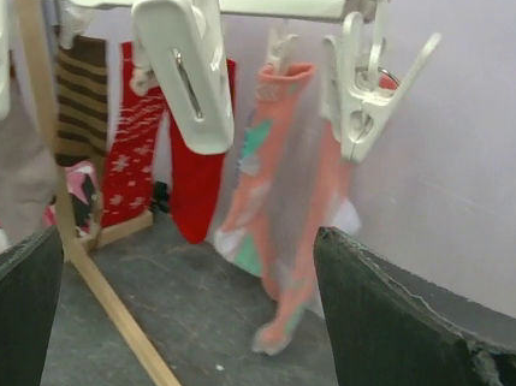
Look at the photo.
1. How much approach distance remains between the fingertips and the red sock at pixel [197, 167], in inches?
12 inches along the approach axis.
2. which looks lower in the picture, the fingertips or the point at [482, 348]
In the picture, the point at [482, 348] appears lower than the fingertips.
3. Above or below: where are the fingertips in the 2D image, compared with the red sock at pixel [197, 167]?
The fingertips appear below the red sock at pixel [197, 167] in the 2D image.
